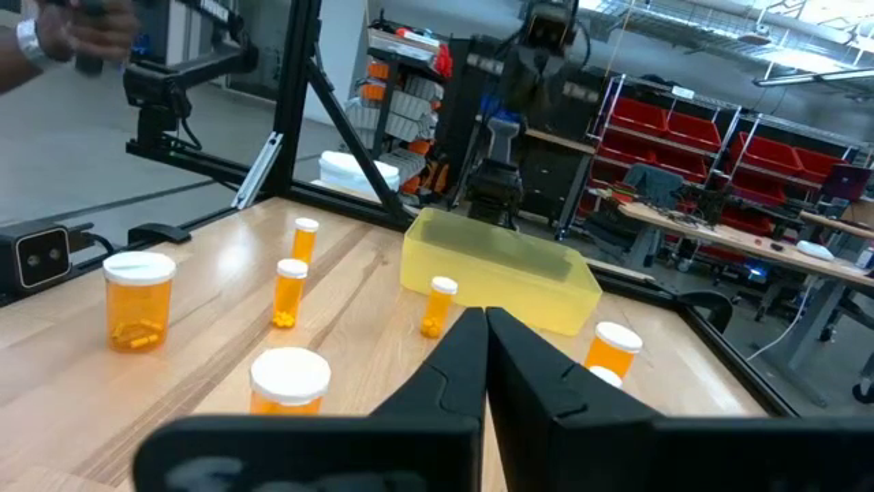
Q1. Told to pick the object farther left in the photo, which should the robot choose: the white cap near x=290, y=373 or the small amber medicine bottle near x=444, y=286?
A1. The white cap.

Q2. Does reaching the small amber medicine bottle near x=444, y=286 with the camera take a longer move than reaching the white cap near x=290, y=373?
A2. Yes.

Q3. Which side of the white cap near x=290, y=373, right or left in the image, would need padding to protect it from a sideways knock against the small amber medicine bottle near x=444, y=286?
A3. Right.

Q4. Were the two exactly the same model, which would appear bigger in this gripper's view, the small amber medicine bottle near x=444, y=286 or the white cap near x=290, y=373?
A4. The white cap.

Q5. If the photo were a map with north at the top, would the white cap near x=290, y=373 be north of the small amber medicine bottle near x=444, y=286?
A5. No.

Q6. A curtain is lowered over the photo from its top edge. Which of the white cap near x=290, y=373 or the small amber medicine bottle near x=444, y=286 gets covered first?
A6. The small amber medicine bottle.

